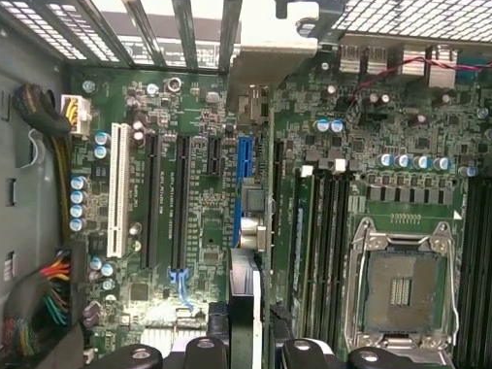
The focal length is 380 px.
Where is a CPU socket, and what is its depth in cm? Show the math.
Location: (399, 285)
Edges: (346, 287), (453, 293)
Size in the image = √((453 − 346)² + (293 − 287)²) = 107 px
Real size ≈ 7.9 cm
Depth = focal length × real size ÷ size in the image = 380 × 7.9 ÷ 107 = 28.1 cm
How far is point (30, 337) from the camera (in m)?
0.192
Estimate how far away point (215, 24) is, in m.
0.177
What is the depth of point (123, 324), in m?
0.260
